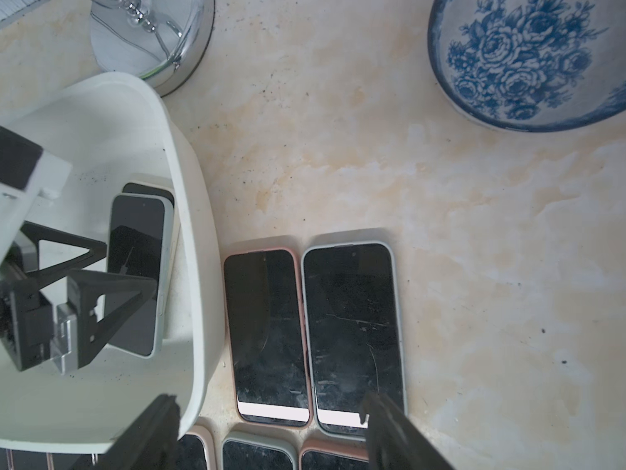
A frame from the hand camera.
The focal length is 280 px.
> Approach-axis distance from fingertips to the blue-and-white bowl at (550, 51), please.
[A] 8 inches
[B] 6 inches
[C] 12 inches
B
> how much sideways and how much vertical for the gripper to target the blue-and-white bowl at (550, 51)
[A] right by 7 inches / down by 4 inches
[B] right by 7 inches / up by 4 inches
[C] left by 7 inches / down by 4 inches
[D] left by 7 inches / up by 4 inches
B
